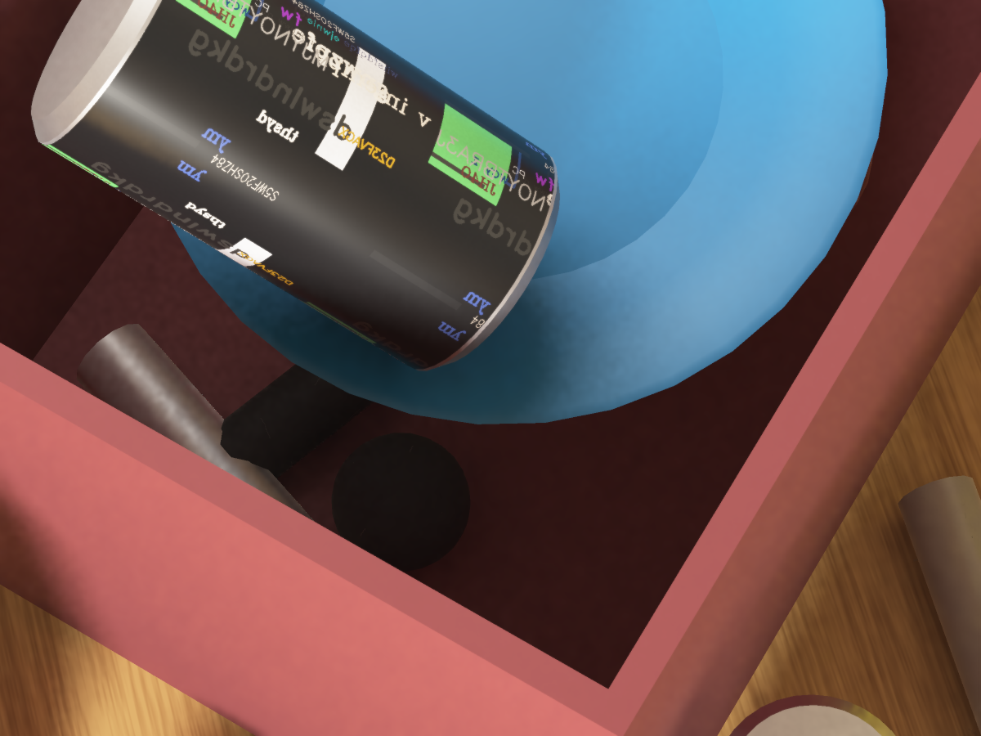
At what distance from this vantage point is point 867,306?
653mm

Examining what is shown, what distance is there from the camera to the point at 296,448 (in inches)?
33.63

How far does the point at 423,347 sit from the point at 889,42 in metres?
0.303

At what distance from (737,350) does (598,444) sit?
0.056m

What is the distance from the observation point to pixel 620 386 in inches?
28.17

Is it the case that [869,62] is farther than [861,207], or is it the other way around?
[861,207]

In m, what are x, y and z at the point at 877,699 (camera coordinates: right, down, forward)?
(0.119, 0.102, 0.842)

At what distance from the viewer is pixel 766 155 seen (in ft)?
2.416

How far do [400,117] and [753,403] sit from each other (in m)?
0.246

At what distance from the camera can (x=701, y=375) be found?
0.883 metres

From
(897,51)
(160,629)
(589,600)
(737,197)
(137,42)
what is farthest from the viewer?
(897,51)

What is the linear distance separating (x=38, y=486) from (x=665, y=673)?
0.187 metres

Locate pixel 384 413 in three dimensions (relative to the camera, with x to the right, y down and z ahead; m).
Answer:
(-0.034, 0.015, 0.879)

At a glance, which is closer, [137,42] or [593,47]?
[137,42]

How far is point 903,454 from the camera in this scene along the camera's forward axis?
34.41 inches

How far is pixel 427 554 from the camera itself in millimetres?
832

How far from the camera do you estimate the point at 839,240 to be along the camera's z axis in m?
0.901

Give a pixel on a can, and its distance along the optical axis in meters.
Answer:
(307, 162), 0.658 meters
